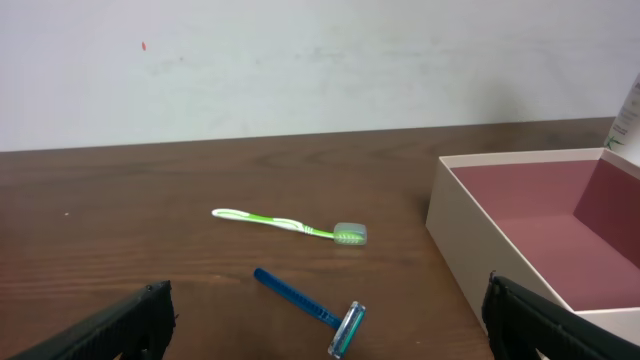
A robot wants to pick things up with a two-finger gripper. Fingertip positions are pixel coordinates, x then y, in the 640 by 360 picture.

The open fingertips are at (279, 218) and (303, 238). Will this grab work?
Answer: No

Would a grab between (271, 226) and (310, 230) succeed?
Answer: No

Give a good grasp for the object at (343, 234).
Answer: [[283, 241], [298, 216]]

